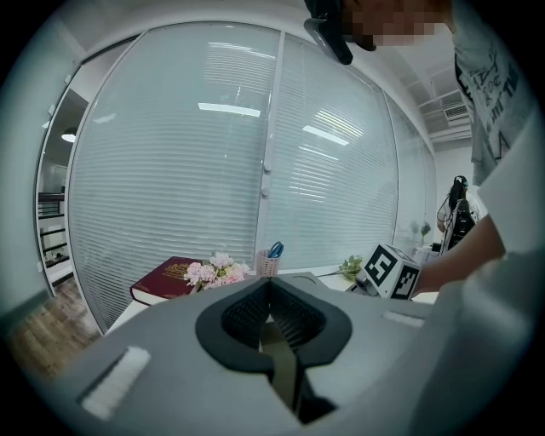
Input: what depth is the red book located at (163,283) at
(Unit: cm) Number only.
Output: 25.5
Input: How far is the point at (338,139) from me, looking through this camera? (Unit: cm) Number only.
Output: 61.0
Input: Say whether the point at (176,204) sits closer to the lens than the point at (310,203) does. Reply YES or NO.
Output: YES
Input: Compare the depth of the point at (306,121) and the point at (231,113); which is closer to the camera?
Output: point at (231,113)
Input: Tell me the distance between the point at (176,204) and the red book located at (163,283). (Unit: cm) Number only.
Output: 29.8
Input: Range to the point at (186,161)? (Unit: cm) Number only.
Output: 43.0
Input: Along the viewing direction, how far away is the point at (224,151)? (Unit: cm) Number only.
Output: 46.7
